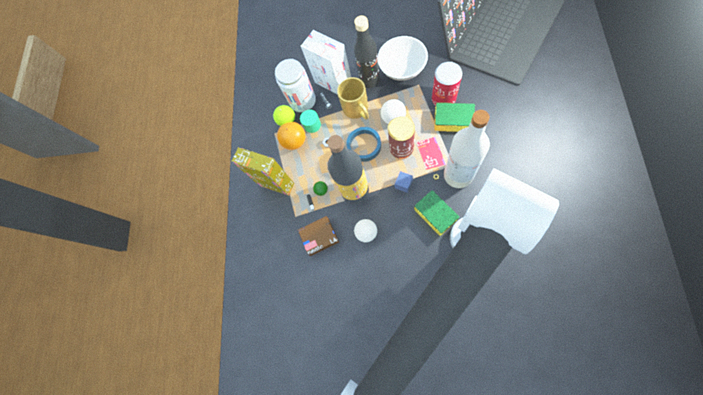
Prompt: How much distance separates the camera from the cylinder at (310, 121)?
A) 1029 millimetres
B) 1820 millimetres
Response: A

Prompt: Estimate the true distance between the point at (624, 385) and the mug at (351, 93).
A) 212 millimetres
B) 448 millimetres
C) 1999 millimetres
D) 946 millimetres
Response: D

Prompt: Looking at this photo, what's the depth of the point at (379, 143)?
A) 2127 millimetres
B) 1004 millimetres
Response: B

